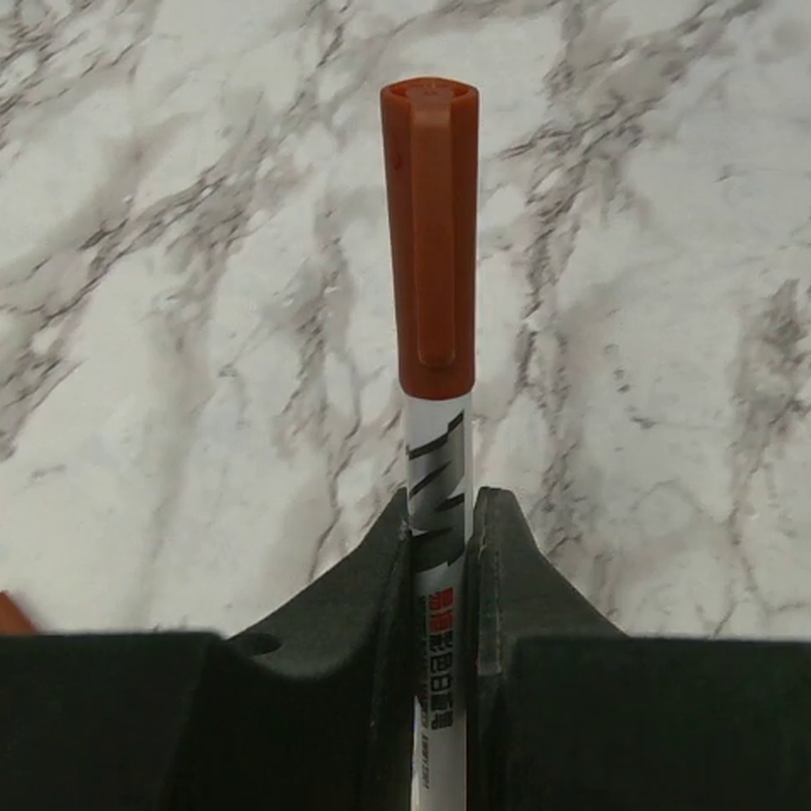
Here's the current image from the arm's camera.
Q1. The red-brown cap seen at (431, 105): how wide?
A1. 0.011 m

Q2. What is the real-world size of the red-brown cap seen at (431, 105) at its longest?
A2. 0.041 m

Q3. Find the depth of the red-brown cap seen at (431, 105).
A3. 0.088 m

